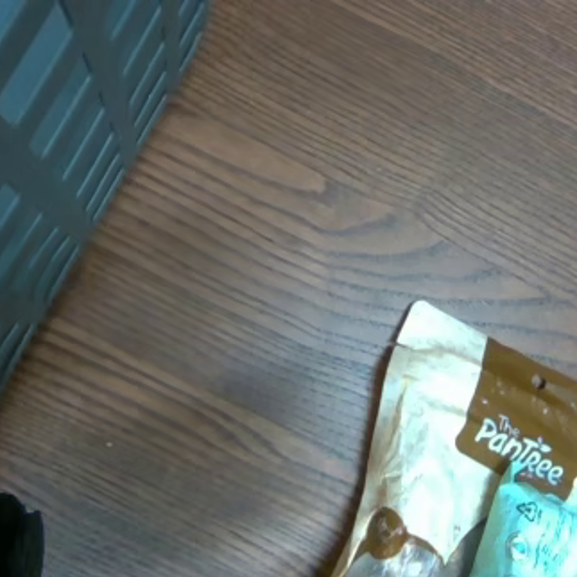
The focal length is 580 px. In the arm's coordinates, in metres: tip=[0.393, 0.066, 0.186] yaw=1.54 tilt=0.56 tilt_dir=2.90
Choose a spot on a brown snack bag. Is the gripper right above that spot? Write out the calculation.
Brown snack bag: at (479, 411)
Going straight down, the gripper lands at: (258, 426)
Gap right in the picture ≈ 0.105 m
Gap up in the picture ≈ 0.009 m
Picture right, in the arm's axes = (cos(yaw), sin(yaw)) = (cos(1.54), sin(1.54)) = (0.031, 1.000)
Picture up, in the arm's axes = (-sin(yaw), cos(yaw)) = (-1.000, 0.031)
Move = gap right * picture right + gap up * picture up = 0.105 * (0.031, 1.000) + 0.009 * (-1.000, 0.031) = (-0.006, 0.105) m
Target = tip + move = (0.393, 0.066) + (-0.006, 0.105) = (0.387, 0.171) m
Length of the move = sqrt((-0.006)^2 + 0.105^2) = 0.105 m
Lined up (within 0.02 m)? 0.105 >= 0.02, so no
